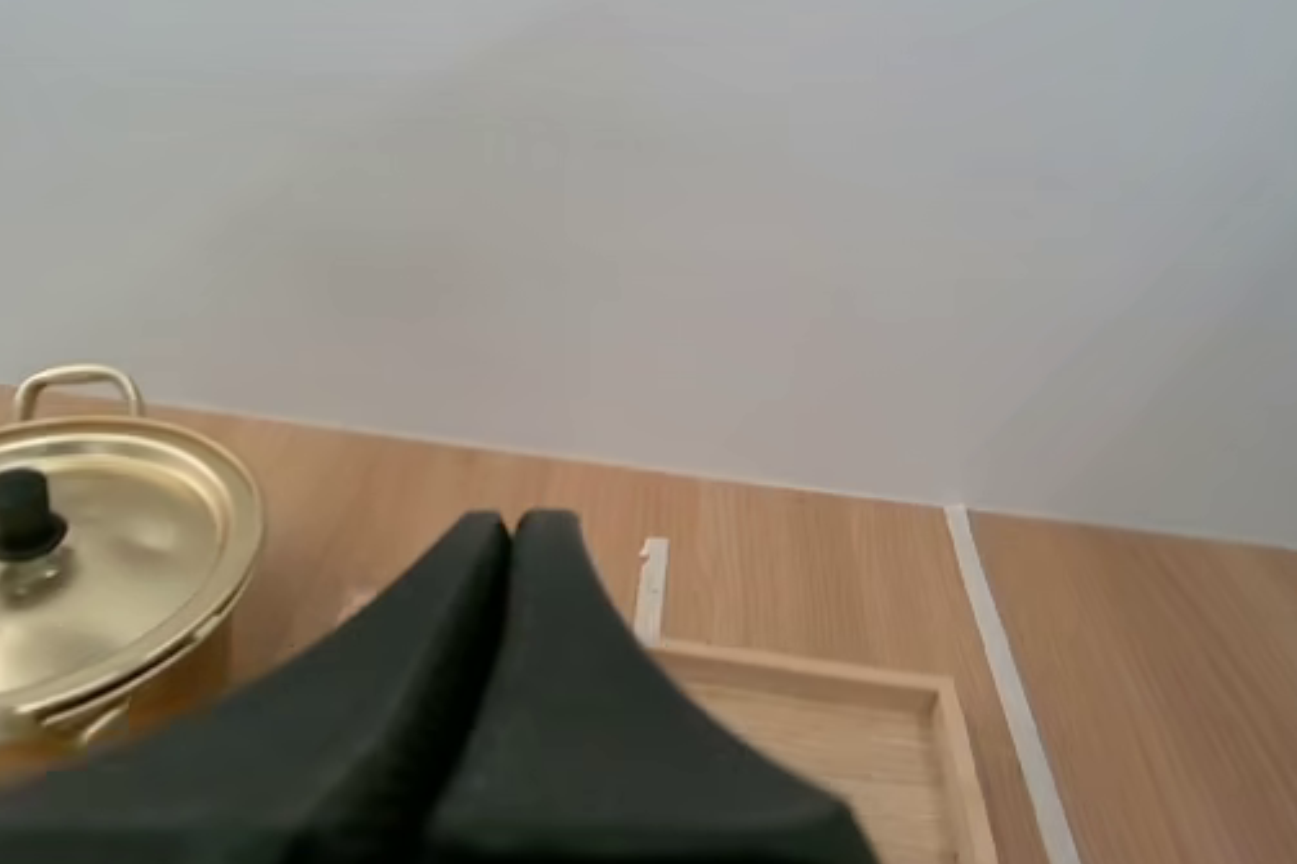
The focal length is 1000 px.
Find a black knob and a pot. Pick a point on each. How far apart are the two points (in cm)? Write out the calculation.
Black knob: at (24, 532), depth ≈ 36.1 cm
Pot: at (19, 597), depth ≈ 34.9 cm
Gap across the image ≈ 2.1 cm
Depth gap = 36.1 - 34.9 = 1.2 cm
Straight-line distance = √(gap across the image² + depth gap²) = √(2.1² + 1.2²) = 2.4 cm
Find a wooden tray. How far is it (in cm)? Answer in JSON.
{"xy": [877, 738], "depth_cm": 40.4}
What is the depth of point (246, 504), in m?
0.406
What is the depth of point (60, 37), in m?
0.494
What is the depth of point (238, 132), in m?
0.507
